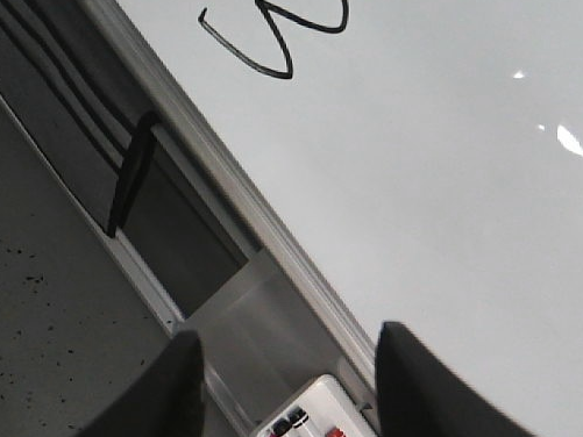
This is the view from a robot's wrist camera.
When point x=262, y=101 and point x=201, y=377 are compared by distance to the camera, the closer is point x=201, y=377.
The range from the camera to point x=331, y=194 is 32.6cm.
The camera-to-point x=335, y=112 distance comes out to 31.5cm.
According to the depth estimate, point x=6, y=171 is 112.3cm from the camera.
